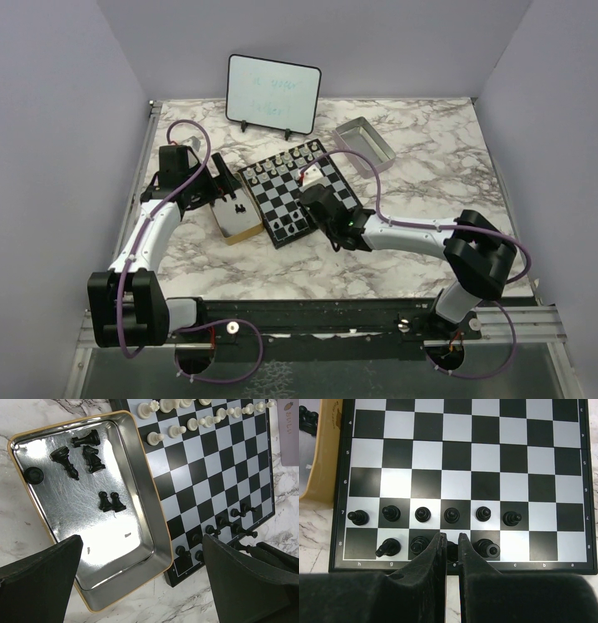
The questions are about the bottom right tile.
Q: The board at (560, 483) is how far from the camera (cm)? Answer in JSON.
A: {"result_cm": 21.8}
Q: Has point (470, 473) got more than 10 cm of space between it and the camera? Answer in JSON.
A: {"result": true}
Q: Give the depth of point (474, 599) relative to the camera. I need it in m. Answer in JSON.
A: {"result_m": 0.031}
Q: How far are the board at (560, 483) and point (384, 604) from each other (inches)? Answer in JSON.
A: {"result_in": 9.1}
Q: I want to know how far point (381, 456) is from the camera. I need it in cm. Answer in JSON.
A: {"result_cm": 21.9}
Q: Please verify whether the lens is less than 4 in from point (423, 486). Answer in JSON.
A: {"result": false}
